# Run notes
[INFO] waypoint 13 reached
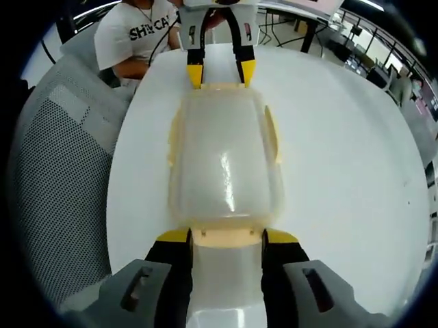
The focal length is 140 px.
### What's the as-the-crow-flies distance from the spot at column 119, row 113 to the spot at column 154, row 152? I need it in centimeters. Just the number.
12.1

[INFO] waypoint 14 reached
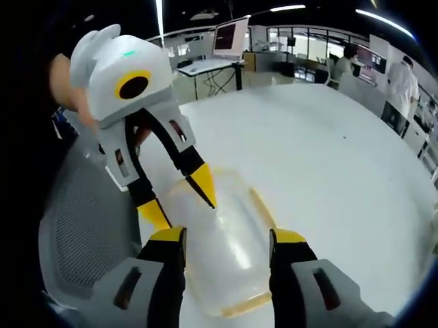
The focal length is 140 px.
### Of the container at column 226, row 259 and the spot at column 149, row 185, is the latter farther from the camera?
no

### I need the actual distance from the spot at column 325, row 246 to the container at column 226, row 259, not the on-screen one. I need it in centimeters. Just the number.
16.4

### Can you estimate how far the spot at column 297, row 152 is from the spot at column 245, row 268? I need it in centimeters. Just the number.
27.6

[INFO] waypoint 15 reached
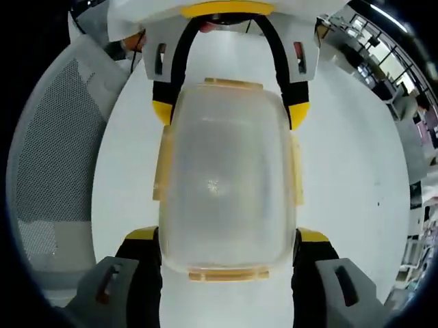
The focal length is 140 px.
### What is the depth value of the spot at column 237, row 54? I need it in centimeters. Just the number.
25.4

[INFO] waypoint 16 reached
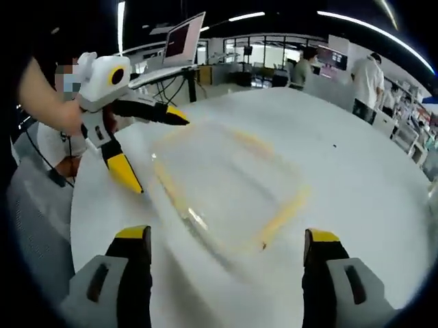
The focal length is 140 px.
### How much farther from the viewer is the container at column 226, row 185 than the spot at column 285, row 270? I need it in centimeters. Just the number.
9.8

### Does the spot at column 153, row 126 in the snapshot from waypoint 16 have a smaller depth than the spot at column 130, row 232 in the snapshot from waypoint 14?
no

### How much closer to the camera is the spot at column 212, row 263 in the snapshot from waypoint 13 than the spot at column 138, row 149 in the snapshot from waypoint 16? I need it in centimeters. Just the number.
18.6

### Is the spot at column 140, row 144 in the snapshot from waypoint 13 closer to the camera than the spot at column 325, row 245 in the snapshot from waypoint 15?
no

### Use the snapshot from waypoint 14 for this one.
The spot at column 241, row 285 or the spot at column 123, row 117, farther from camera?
spot at column 241, row 285

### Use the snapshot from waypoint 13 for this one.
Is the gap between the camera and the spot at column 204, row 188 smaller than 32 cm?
yes

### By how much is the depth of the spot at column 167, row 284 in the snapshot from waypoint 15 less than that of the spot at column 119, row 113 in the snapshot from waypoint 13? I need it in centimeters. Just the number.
5.1

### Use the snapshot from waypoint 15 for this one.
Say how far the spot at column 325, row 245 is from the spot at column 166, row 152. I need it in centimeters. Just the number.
17.6

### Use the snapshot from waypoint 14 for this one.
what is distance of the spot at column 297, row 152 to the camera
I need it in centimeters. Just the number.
32.0

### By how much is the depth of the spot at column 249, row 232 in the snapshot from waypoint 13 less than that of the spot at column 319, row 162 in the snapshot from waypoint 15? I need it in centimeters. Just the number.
8.8

